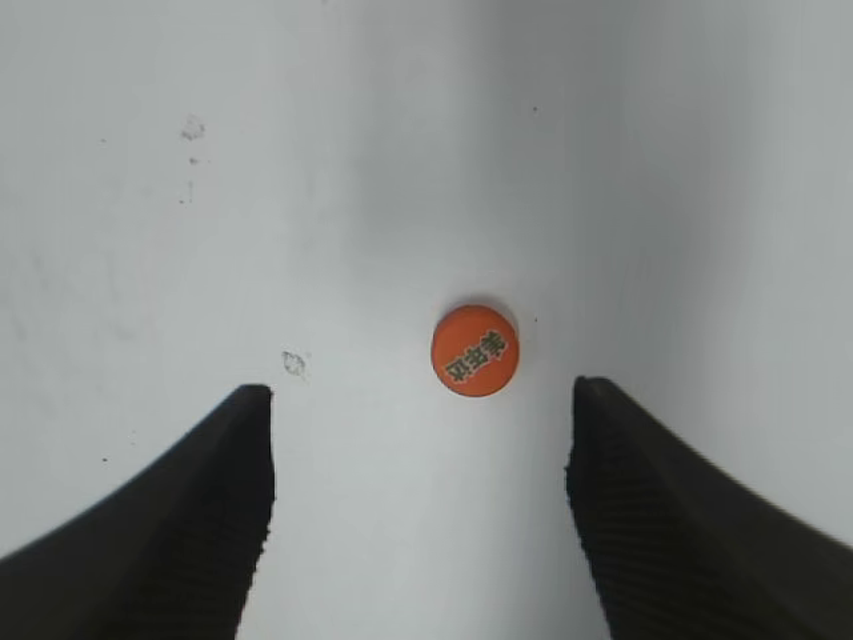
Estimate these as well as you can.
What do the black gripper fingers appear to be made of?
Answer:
Rubber or plastic
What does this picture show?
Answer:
A round orange cap with dark characters on it lies on a scuffed, pale surface between two black gripper fingers.
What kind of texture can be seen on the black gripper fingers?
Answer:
Fine ridges
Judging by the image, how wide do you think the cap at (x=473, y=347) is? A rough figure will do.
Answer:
approximately 3 centimetres
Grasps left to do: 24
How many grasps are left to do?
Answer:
There are 24 grasps left to do.
